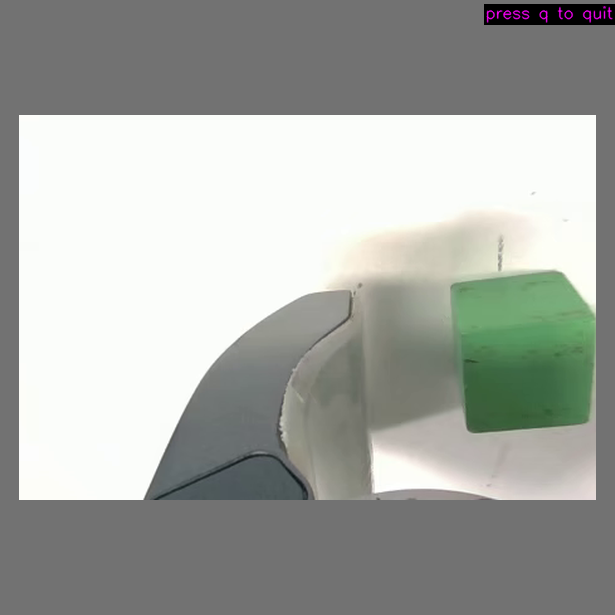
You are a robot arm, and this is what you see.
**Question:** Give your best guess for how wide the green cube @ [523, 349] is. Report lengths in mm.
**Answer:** 40 millimetres

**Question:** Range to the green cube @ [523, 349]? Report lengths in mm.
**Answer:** 148 millimetres

